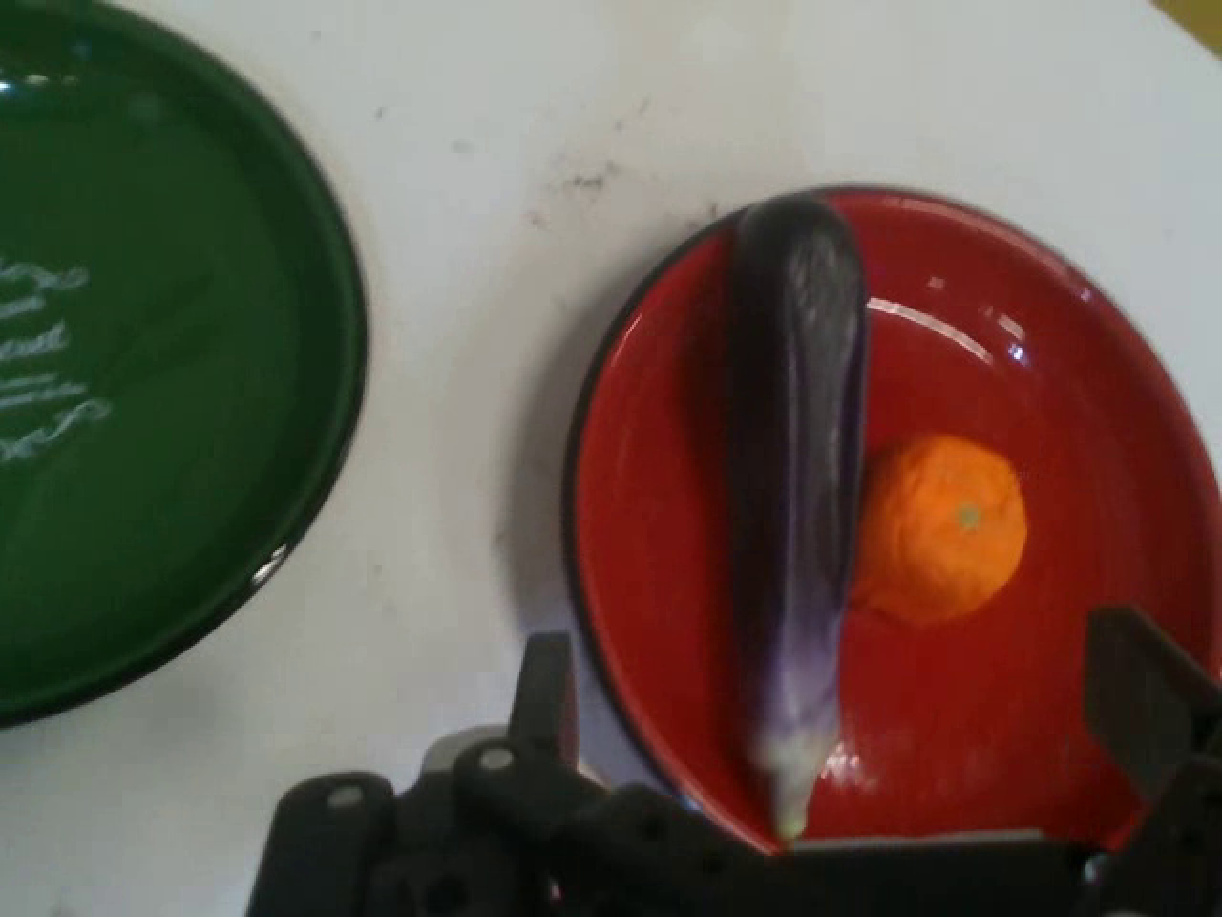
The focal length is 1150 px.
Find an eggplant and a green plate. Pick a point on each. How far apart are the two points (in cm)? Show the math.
Eggplant: pixel (800, 480), depth ≈ 36.4 cm
Green plate: pixel (155, 381), depth ≈ 35.8 cm
Difference in the image plane ≈ 20.2 cm
Depth difference = 36.4 - 35.8 = 0.6 cm
Total distance = sqrt(difference in the image plane^2 + depth difference^2) = sqrt(20.2^2 + 0.6^2) = 20.2 cm
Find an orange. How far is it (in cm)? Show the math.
Pixel: (938, 526)
Edge pixels: (930, 626), (957, 437)
Span in pixels = sqrt((957 - 930)^2 + (626 - 437)^2) = 191 px
Real span ≈ 6.6 cm
Depth = focal length * real span / span in pixels = 1150 * 6.6 / 191 = 39.7 cm
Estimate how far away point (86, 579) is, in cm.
33.8
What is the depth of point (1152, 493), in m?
0.438
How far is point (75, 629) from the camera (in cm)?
33.2
